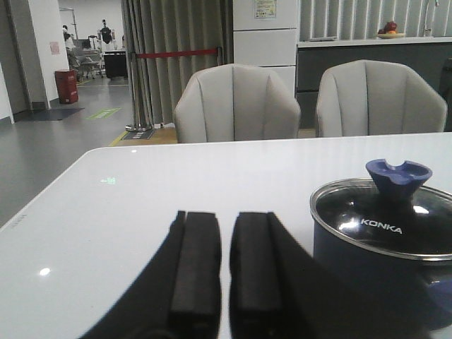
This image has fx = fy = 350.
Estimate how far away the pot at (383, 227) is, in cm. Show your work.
True size ≈ 14.1 cm
Edge pixels: (381, 159), (381, 300)
Size in pixels = 300 − 159 = 141 px
Distance from the camera = focal length × true size / size in pixels = 350 × 14.1 / 141 = 35.0 cm
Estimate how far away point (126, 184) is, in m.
0.686
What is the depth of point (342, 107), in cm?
132.4
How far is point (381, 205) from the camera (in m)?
0.366
